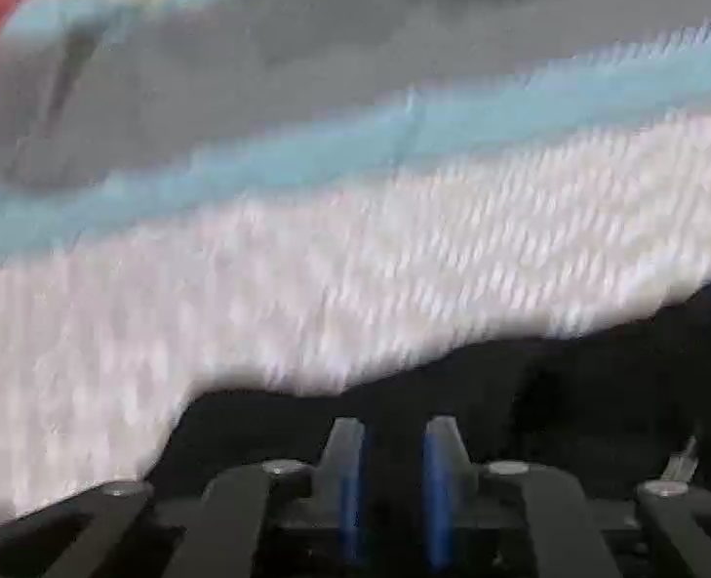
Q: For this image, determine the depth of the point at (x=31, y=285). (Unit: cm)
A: 64.4 cm
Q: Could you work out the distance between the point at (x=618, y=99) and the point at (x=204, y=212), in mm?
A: 320 mm
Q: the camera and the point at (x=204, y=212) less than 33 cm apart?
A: no
